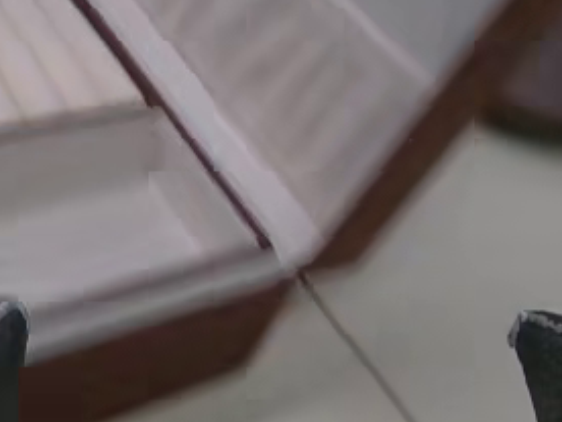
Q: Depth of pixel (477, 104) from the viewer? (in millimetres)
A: That's 210 millimetres.
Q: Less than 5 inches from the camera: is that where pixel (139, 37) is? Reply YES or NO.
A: NO
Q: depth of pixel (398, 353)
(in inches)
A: I'd estimate 12.2 inches.
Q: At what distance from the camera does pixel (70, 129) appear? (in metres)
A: Its depth is about 0.242 metres.
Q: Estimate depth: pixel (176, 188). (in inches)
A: The camera is 9.9 inches from pixel (176, 188).
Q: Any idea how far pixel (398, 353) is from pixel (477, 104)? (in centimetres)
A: That's roughly 12.8 centimetres.
